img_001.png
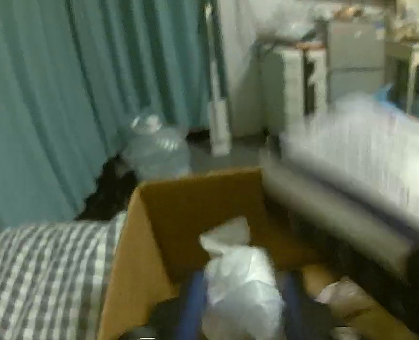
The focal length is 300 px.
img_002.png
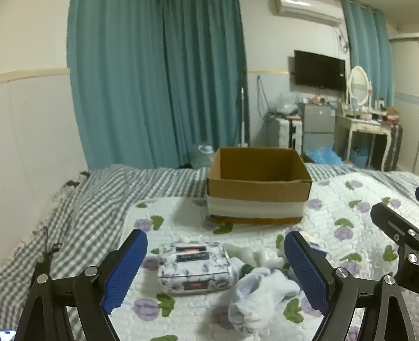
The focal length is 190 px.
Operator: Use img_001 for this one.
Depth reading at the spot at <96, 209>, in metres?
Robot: 1.47
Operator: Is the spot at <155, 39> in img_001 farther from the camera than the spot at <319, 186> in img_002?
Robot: yes
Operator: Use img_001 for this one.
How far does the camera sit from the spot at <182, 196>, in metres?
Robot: 0.20
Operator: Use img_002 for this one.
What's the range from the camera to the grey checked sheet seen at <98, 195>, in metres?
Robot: 0.47
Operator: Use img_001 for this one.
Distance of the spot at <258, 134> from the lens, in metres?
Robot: 2.03
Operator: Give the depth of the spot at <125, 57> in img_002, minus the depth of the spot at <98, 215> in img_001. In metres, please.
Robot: -0.34
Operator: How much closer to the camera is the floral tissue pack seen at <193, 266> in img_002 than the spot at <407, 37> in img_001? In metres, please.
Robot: 1.22
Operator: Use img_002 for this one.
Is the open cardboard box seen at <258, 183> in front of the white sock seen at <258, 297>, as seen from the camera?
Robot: no
